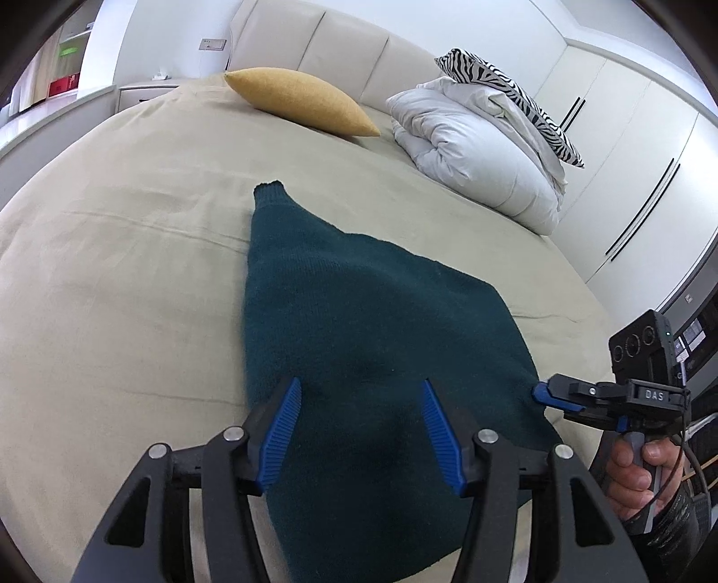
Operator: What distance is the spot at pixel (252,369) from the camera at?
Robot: 5 inches.
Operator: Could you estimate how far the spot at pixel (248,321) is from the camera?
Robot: 6 inches.
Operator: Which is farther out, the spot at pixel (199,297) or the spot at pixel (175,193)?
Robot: The spot at pixel (175,193).
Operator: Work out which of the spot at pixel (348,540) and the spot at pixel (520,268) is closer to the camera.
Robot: The spot at pixel (348,540).
